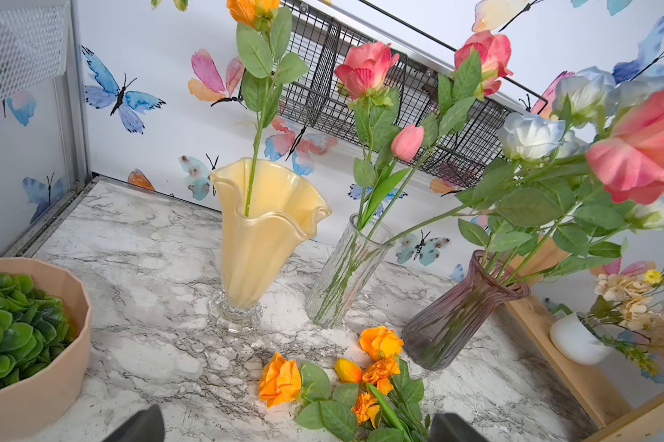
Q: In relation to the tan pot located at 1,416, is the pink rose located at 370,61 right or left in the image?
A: right
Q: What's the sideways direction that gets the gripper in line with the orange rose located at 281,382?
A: left
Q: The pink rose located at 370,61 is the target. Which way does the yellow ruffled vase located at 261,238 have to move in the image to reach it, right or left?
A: right
